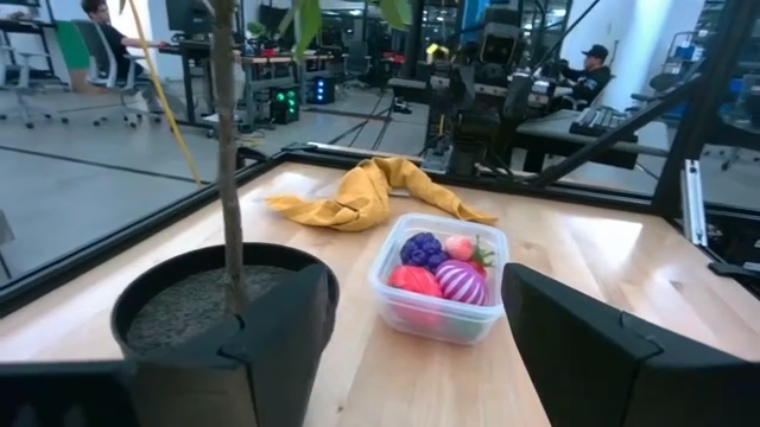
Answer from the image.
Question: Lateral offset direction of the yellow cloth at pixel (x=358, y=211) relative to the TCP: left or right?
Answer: Left

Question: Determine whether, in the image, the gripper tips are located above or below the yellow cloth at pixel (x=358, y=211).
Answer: Below

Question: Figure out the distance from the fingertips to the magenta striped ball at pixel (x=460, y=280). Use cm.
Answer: 25.3 centimeters

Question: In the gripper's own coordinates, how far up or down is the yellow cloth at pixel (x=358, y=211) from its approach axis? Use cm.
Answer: Down by 12.3 centimeters

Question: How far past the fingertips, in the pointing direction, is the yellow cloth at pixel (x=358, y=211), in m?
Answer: 0.420 meters

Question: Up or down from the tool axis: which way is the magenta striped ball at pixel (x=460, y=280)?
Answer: Down

